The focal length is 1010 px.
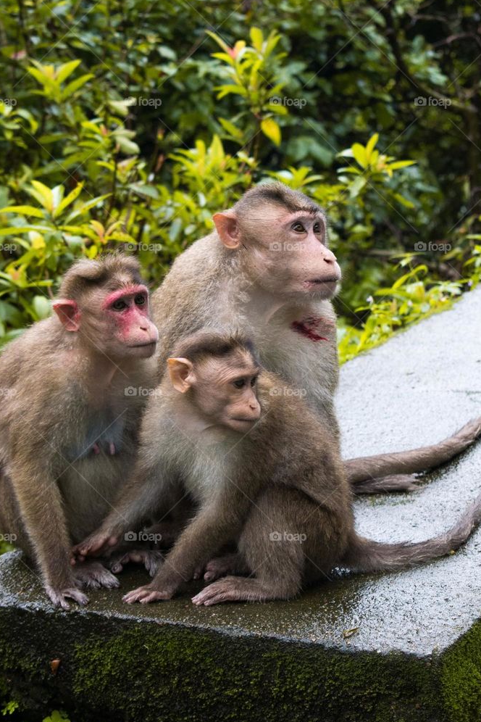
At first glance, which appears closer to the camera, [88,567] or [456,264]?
[88,567]

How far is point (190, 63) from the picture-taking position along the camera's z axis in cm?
888

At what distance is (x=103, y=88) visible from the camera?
7628 mm

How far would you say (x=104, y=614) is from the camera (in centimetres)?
379

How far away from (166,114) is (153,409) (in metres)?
5.80

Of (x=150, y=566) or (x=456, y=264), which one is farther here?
(x=456, y=264)

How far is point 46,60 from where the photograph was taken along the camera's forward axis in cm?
810

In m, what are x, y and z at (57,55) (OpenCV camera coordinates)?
(-1.49, -2.49, 8.21)

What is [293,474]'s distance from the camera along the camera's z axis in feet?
12.4

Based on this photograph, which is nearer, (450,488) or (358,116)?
(450,488)

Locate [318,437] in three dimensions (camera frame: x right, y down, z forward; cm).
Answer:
(30, 30, 393)

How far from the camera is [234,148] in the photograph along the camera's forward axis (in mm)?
9844

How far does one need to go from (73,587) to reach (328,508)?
1044 mm

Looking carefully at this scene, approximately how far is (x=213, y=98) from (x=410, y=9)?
303 cm

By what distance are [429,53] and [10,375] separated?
8.06 m

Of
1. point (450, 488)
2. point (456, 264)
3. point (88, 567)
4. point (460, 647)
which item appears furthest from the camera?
point (456, 264)

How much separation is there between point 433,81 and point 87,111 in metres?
4.13

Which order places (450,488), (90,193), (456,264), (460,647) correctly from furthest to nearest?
(456,264) > (90,193) > (450,488) > (460,647)

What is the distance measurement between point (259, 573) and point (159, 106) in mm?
6104

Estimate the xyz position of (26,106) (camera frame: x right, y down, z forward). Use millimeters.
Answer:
(-1661, -1970, 7813)

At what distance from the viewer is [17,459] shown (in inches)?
154

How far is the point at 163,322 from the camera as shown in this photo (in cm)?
446

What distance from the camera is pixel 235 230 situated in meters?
4.45
